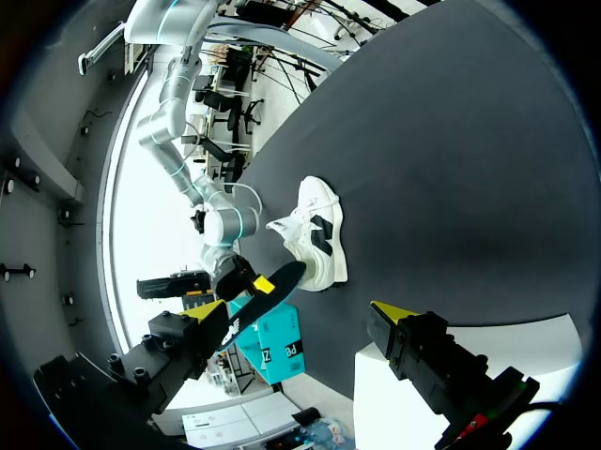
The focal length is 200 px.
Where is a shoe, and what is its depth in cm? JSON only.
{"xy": [310, 232], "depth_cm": 44.7}
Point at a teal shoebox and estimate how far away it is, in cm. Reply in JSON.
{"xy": [269, 342], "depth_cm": 58.6}
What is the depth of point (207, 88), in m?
3.201
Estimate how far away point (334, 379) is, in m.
0.498
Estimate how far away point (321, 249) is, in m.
0.438
